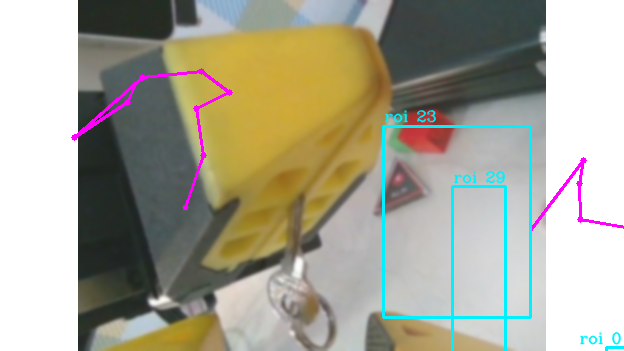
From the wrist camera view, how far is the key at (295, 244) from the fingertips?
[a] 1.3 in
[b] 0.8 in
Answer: b
